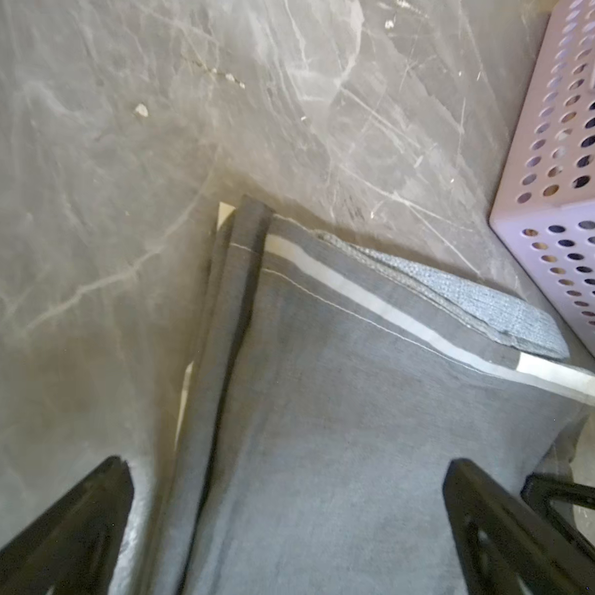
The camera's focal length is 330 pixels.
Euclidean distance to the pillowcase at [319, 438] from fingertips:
5.2 cm
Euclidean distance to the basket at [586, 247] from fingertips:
22.9 cm
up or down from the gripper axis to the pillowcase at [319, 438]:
down
